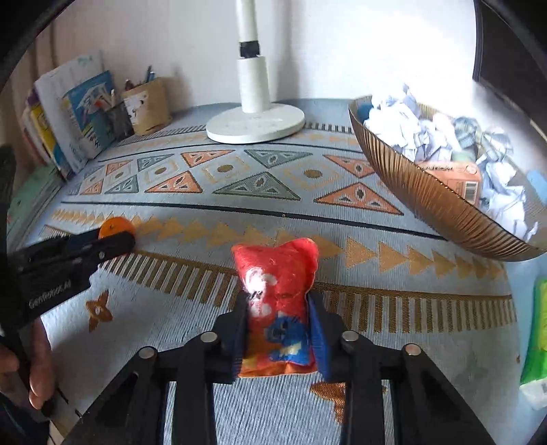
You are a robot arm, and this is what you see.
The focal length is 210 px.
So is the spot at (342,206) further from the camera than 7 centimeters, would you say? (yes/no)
Yes
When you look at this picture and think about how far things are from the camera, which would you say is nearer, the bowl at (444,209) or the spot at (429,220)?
The bowl at (444,209)
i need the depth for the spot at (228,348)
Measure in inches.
2.8 inches
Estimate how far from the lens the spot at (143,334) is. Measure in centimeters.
11.7 centimeters
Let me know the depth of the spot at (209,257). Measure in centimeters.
15.4 centimeters
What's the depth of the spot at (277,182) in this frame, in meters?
0.204 meters
